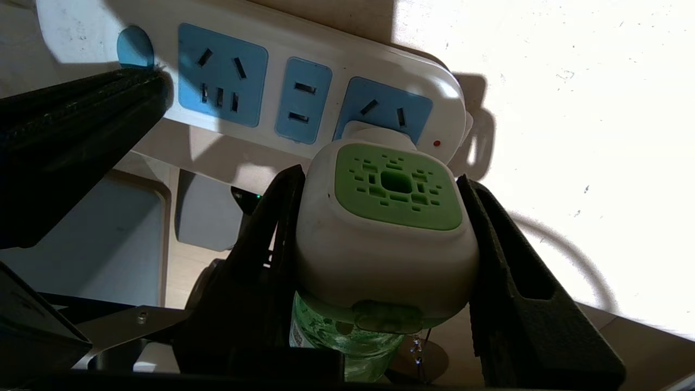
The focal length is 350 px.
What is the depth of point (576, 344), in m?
0.066
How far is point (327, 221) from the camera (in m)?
0.082
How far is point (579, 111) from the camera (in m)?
0.166
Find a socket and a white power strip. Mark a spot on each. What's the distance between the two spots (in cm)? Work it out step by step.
Socket: pixel (223, 63), depth ≈ 13.9 cm
White power strip: pixel (83, 23), depth ≈ 14.6 cm
Offset across the image ≈ 6.5 cm
Depth offset = 14.6 - 13.9 = 0.7 cm
Straight-line distance = √(offset across the image² + depth offset²) = √(6.5² + 0.7²) = 6.5 cm
